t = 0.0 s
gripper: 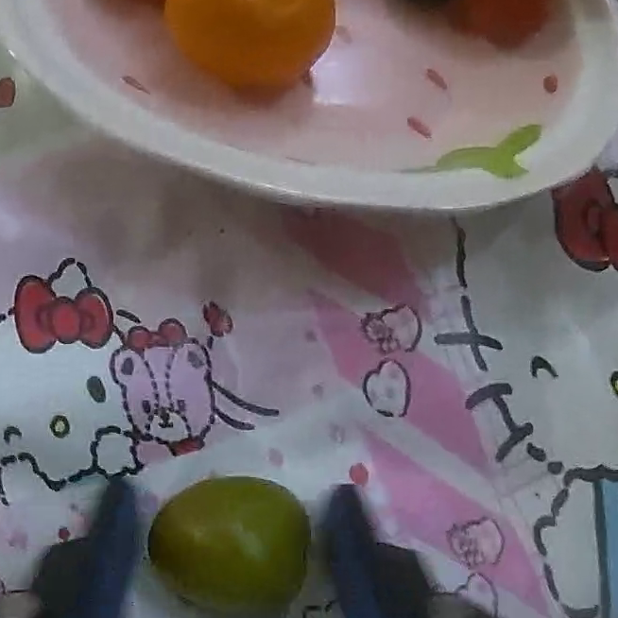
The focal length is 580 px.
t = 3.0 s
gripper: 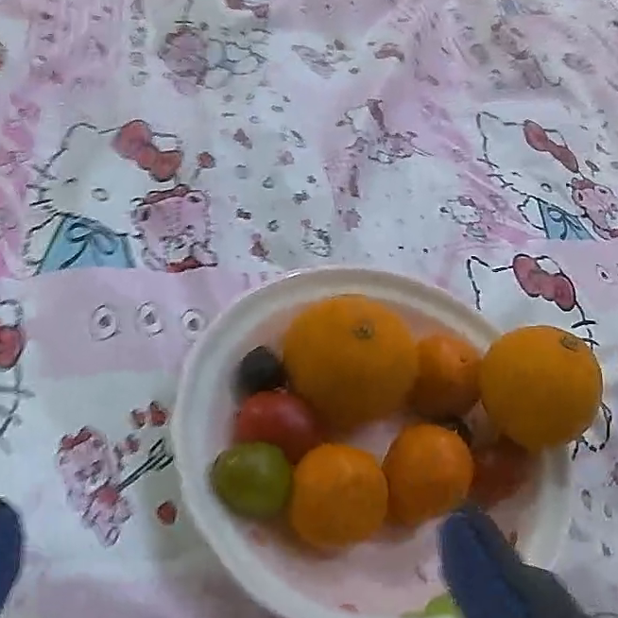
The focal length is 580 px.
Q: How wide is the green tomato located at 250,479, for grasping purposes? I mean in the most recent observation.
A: Probably around 3.3 cm.
